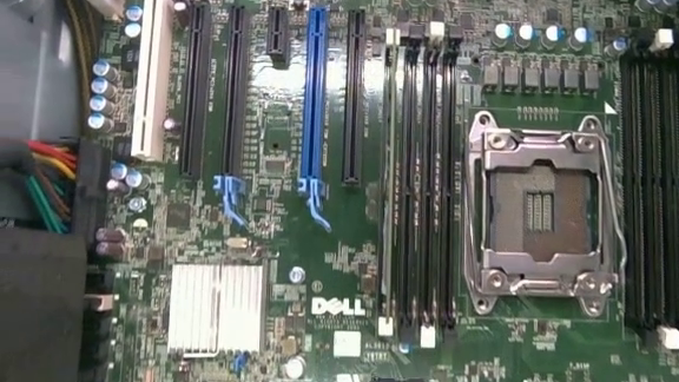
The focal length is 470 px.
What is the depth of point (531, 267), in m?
0.23
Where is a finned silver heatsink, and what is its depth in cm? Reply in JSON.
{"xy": [216, 311], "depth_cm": 22.1}
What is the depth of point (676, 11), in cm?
24.7
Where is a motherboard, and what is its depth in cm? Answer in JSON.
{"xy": [409, 157], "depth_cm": 23.7}
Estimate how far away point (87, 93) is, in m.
0.24
